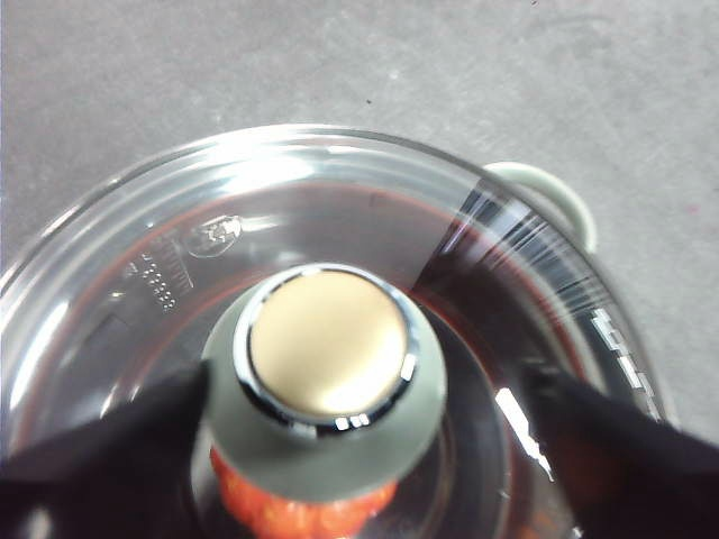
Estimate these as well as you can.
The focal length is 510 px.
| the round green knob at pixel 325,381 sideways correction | left by 1 cm |
